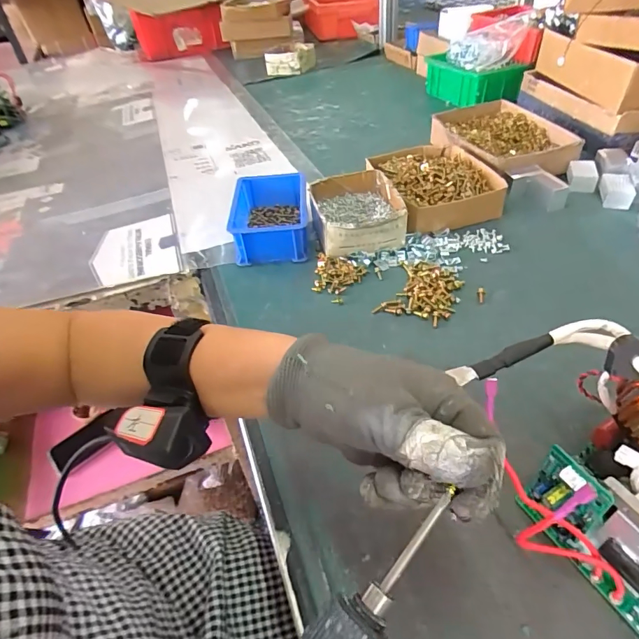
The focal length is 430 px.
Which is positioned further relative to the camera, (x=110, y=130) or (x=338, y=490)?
(x=110, y=130)

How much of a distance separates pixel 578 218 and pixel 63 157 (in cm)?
94.6

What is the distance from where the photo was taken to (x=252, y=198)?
62.3cm

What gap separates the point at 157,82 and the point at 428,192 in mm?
1006

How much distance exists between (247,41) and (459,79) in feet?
2.440

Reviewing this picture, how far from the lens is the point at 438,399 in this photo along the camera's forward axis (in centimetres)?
22.5

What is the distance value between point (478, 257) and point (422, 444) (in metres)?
0.387

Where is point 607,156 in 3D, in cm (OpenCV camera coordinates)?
(43.6, -24.6, 65.0)

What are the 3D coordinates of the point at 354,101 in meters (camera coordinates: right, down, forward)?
(0.079, -0.498, 0.981)

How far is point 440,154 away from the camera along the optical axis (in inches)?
26.15

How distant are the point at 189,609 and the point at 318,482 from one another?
239mm

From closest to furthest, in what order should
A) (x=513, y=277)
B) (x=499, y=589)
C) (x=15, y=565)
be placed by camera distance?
1. (x=15, y=565)
2. (x=499, y=589)
3. (x=513, y=277)

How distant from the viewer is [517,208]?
1.964ft

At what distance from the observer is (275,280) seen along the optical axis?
1.747 feet

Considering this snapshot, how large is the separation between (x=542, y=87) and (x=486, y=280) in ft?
1.695

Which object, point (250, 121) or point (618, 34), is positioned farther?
point (250, 121)

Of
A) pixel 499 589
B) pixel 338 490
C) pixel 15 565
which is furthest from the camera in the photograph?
pixel 338 490

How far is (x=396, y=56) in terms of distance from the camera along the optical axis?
110.4cm

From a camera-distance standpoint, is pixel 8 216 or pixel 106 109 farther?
pixel 106 109

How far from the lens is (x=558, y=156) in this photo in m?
0.619

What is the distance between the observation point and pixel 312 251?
0.558m

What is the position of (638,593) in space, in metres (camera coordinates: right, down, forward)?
(0.197, 0.169, 0.270)

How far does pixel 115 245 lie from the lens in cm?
61.4
